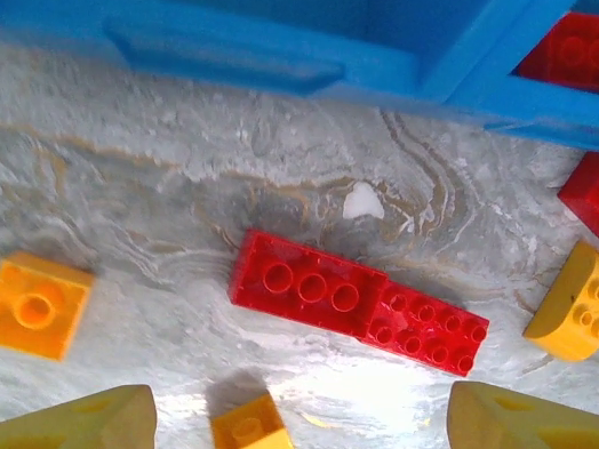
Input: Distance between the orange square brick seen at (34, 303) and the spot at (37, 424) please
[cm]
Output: 11.1
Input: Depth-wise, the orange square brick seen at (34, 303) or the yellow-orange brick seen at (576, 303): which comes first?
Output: orange square brick
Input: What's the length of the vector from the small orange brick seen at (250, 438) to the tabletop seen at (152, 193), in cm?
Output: 11.2
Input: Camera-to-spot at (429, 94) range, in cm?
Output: 15.6
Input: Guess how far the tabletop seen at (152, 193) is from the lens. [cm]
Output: 19.0
